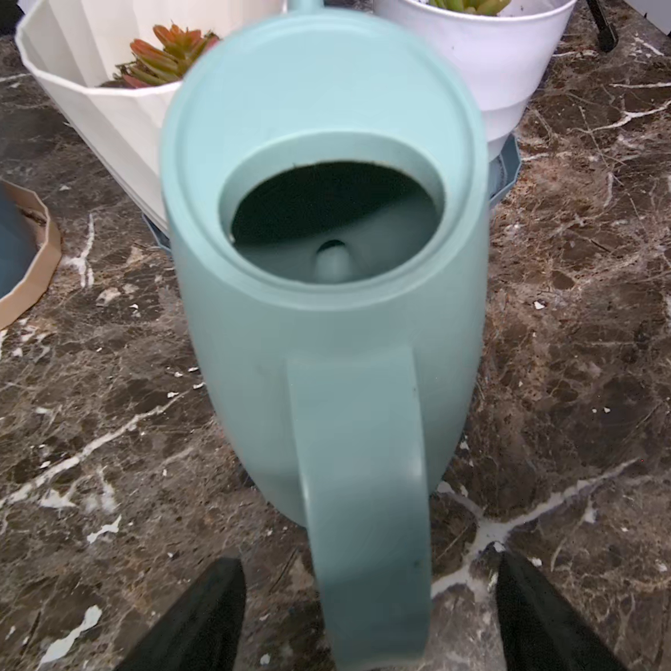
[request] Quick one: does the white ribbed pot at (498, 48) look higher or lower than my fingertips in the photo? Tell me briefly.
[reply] In the photo, the white ribbed pot at (498, 48) appears higher than the fingertips.
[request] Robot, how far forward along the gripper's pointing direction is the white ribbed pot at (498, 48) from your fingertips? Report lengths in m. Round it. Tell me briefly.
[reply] The white ribbed pot at (498, 48): 0.21m.
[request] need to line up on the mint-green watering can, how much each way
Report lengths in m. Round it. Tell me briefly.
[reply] Roughly 0.01m to the left and 0.08m up.
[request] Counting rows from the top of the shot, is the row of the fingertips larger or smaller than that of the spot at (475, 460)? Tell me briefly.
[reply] The row number is larger for the fingertips.
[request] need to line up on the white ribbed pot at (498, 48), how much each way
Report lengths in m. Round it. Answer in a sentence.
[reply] You'd go 0.07m to the right and 0.13m up.
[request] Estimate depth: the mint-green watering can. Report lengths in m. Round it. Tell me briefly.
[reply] Roughly 0.10m from the viewpoint.
